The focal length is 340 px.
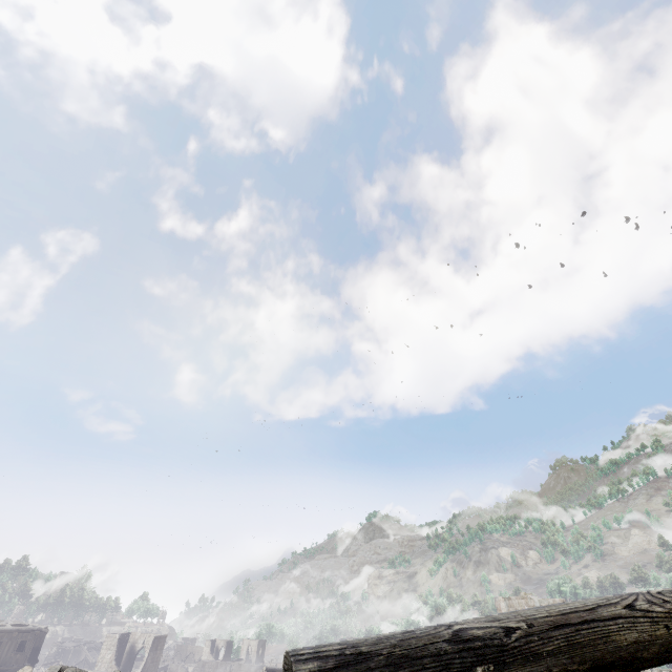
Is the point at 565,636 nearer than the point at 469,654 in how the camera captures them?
No

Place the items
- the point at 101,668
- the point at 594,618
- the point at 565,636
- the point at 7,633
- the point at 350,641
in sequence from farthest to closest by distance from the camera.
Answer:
the point at 101,668 > the point at 7,633 > the point at 594,618 > the point at 565,636 > the point at 350,641

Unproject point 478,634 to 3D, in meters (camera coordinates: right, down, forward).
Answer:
(0.98, 2.06, 2.31)

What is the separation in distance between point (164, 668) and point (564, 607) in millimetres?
93312

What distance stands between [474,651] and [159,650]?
68.7 m

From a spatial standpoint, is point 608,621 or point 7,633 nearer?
point 608,621

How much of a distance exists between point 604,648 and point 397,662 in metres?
1.65

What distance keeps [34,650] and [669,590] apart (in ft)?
205

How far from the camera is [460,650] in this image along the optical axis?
2199mm

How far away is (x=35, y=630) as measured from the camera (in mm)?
37875

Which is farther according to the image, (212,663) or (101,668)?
(212,663)

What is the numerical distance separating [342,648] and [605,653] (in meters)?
1.97

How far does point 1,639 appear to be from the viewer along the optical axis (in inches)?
1396

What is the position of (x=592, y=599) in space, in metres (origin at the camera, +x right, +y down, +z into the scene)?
(2.17, 2.22, 2.84)

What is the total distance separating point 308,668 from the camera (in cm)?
195

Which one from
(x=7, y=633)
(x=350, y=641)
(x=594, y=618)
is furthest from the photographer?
(x=7, y=633)

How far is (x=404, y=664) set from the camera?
206 cm

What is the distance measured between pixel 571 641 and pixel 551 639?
17 cm

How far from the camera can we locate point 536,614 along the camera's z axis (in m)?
2.56

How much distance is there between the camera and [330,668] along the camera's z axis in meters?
1.97

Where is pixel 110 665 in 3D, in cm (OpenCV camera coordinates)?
(-2979, 4353, 4444)

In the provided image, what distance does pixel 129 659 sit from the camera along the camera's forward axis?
4878 cm

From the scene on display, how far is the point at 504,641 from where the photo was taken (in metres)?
2.31
